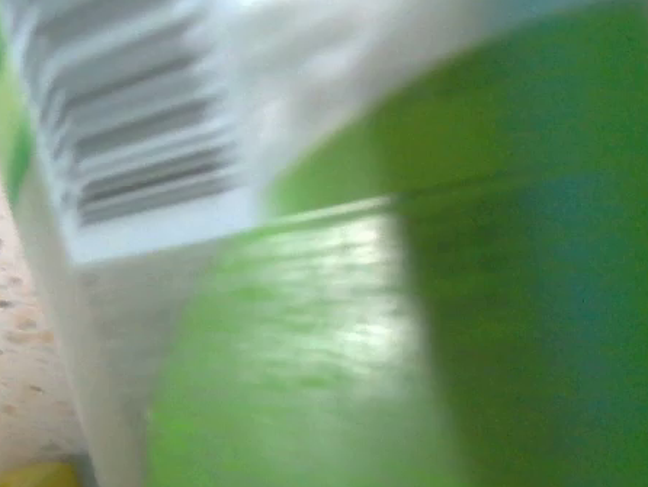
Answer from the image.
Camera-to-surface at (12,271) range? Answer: 8.6 cm.
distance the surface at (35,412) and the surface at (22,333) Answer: 1.3 cm.
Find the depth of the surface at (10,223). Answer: 8.6 cm.
